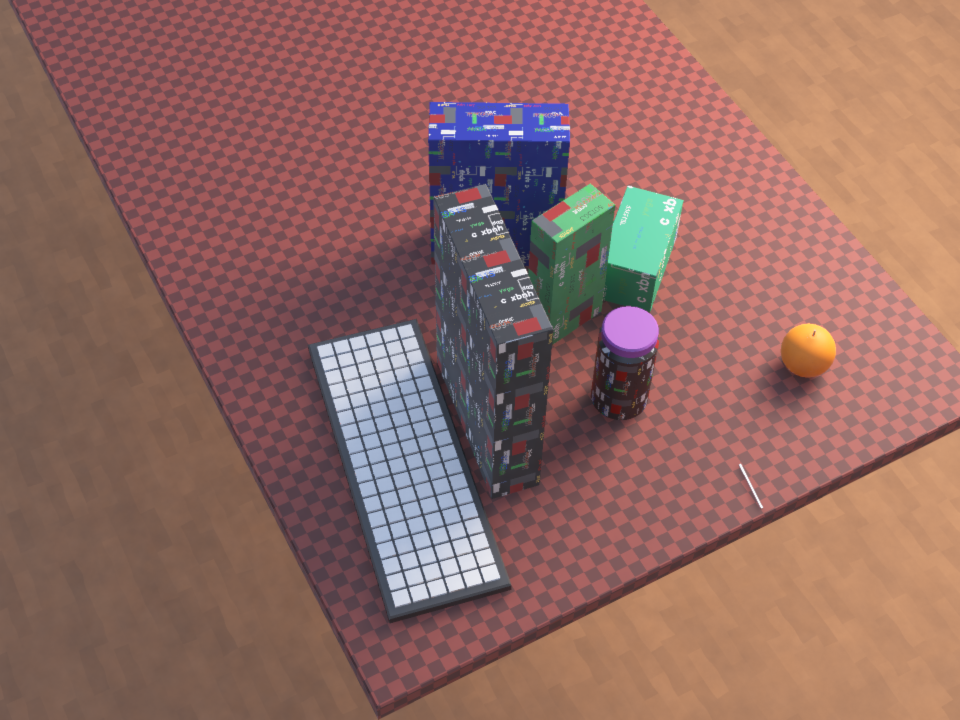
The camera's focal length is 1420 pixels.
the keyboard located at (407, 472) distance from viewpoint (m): 1.5
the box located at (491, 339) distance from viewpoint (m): 1.3
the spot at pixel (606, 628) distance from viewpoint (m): 2.3
